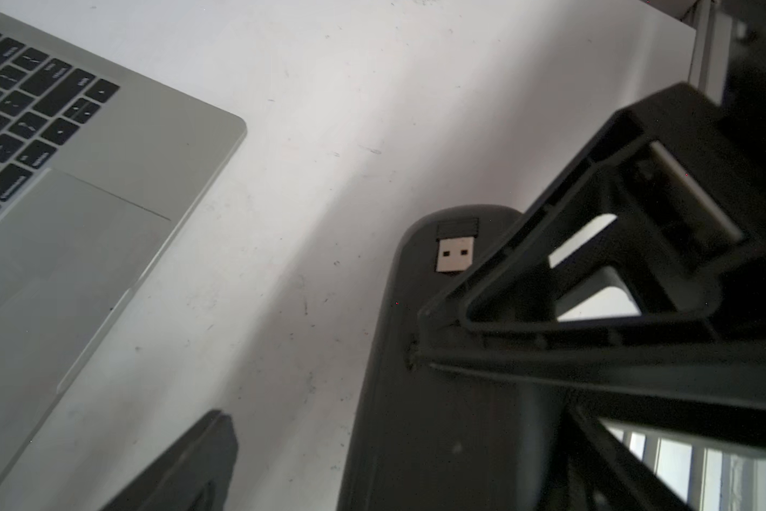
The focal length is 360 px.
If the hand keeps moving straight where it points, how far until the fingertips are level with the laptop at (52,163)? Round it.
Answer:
16cm
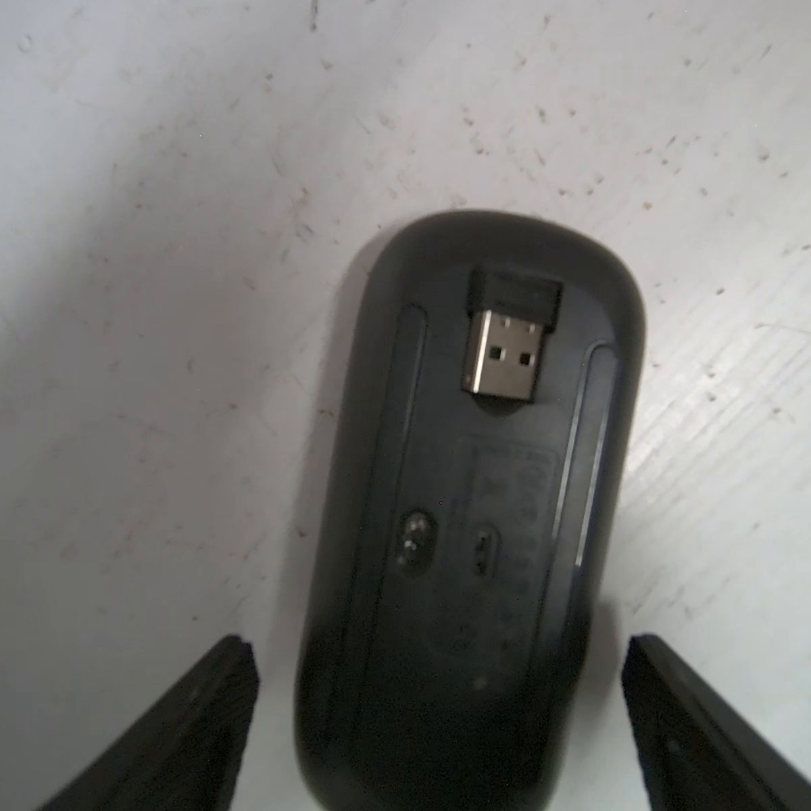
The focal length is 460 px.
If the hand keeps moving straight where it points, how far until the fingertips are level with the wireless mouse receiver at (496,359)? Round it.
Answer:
1cm
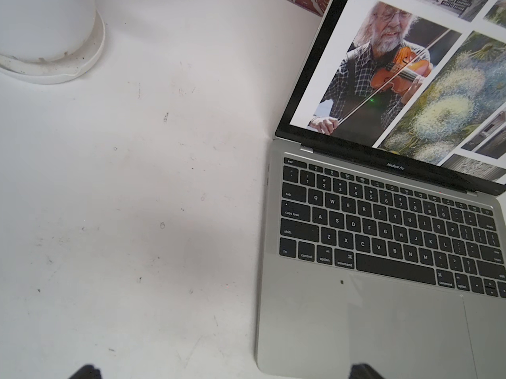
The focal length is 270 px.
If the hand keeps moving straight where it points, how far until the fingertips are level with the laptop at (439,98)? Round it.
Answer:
21cm
